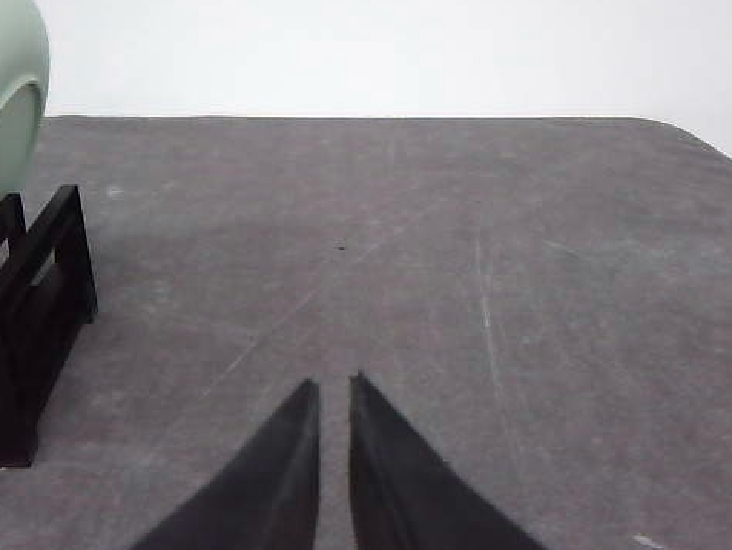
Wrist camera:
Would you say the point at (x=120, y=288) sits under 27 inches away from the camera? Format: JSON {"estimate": true}
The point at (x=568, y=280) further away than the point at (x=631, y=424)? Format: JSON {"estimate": true}
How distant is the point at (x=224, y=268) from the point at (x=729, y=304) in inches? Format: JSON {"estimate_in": 12.2}
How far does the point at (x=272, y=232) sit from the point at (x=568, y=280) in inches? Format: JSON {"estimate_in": 7.9}
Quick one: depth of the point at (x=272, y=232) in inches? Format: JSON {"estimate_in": 19.2}
